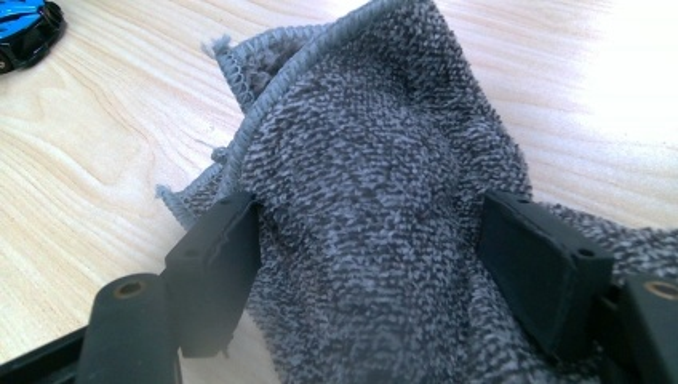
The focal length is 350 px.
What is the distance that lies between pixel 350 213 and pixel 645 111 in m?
0.146

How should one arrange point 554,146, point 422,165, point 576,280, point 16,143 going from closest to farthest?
point 576,280 → point 422,165 → point 554,146 → point 16,143

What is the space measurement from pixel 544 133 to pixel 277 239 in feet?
0.397

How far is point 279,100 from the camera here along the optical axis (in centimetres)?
8.8

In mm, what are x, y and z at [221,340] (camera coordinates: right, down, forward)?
(-24, 31, 71)

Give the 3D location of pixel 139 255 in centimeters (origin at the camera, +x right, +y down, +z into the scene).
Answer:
(-7.9, 2.5, 13.8)

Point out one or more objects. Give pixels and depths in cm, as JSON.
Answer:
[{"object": "grey cloth", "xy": [376, 199], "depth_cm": 8.1}]

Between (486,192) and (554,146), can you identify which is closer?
(486,192)

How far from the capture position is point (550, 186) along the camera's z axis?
0.436 feet

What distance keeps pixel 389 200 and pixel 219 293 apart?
4.2cm

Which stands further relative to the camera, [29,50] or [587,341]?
[29,50]

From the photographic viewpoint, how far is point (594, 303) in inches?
2.53

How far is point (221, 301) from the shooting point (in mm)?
71

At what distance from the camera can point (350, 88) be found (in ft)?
0.293

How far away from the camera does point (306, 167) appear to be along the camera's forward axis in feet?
0.280

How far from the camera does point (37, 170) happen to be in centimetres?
16.7

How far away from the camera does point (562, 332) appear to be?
0.216 feet

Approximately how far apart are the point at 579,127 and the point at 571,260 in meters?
0.107
